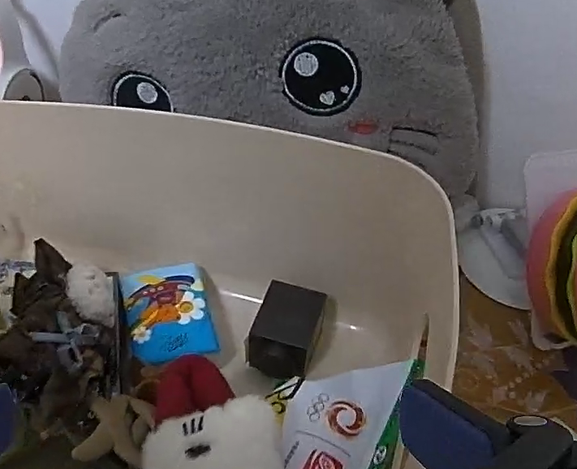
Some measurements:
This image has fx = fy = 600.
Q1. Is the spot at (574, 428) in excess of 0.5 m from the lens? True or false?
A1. false

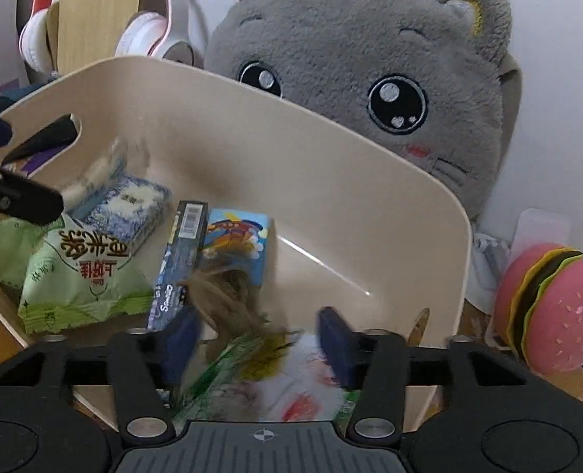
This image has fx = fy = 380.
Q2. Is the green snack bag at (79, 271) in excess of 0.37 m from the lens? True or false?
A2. false

